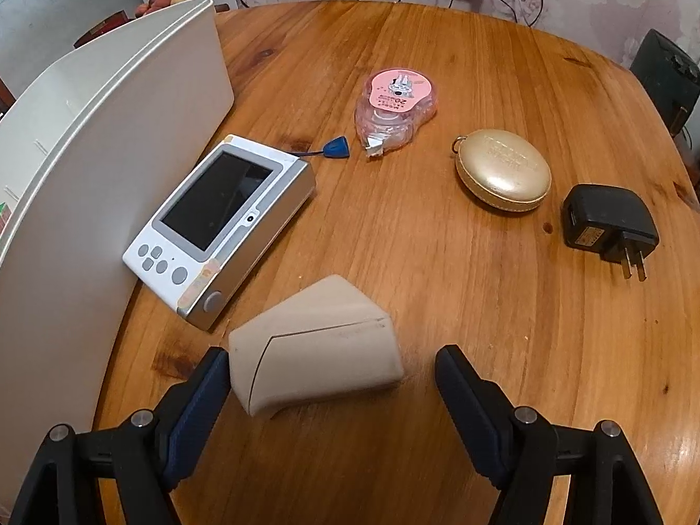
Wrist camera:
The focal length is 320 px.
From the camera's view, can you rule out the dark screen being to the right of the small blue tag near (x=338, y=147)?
yes
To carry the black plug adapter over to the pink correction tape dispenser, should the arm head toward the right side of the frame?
no
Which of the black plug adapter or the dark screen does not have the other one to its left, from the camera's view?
the dark screen
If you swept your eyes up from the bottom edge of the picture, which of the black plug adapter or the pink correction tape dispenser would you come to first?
the black plug adapter
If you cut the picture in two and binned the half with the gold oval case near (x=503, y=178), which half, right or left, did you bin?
right
